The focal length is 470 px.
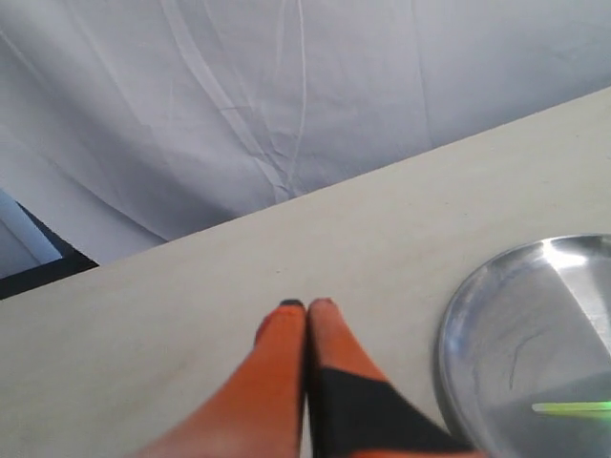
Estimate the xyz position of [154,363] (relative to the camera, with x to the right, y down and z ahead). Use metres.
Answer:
(-0.145, 0.151, 0.458)

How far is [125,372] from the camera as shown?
0.456 metres

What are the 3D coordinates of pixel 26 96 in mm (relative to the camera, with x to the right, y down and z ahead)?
(-341, -136, 585)

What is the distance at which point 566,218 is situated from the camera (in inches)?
19.21

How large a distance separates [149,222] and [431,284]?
19.65 inches

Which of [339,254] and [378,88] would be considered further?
[378,88]

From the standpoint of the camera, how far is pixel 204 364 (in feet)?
1.458

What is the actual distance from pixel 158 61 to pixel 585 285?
51.9cm

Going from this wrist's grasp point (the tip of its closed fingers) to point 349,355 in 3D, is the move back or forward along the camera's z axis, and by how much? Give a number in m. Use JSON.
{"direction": "back", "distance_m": 0.032}

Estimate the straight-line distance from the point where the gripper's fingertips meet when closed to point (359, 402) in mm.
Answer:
47

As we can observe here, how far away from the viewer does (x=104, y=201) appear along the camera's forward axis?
0.742m

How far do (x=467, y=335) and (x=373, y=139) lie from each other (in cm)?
39.4

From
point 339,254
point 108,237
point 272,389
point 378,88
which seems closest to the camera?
point 272,389

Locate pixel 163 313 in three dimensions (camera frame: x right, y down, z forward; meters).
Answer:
(-0.150, 0.114, 0.506)

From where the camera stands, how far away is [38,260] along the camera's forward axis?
1.017 m

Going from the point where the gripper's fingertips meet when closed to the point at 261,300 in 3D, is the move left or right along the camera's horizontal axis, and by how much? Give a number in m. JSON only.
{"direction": "left", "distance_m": 0.046}

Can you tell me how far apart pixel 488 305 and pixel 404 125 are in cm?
37.5

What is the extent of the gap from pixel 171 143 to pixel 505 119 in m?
0.525

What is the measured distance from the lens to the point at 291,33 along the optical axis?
0.597 m

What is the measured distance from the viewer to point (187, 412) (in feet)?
1.343

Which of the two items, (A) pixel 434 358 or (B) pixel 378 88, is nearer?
(A) pixel 434 358

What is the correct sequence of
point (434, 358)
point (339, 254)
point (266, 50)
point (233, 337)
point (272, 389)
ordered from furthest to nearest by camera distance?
point (266, 50) → point (339, 254) → point (233, 337) → point (434, 358) → point (272, 389)

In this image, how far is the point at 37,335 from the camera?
0.521 metres

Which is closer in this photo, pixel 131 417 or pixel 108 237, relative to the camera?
pixel 131 417

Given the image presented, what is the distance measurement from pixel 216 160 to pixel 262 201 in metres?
0.109

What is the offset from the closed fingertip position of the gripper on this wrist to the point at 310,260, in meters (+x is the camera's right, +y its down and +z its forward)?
(0.006, 0.028, 0.402)

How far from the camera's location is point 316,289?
1.598 feet
